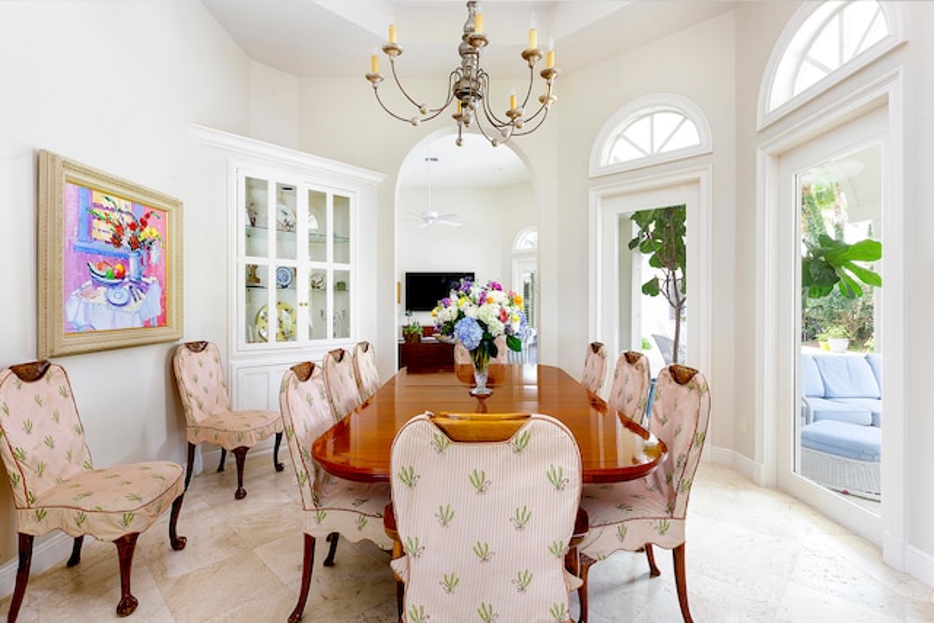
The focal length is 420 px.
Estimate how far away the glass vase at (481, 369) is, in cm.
223.8
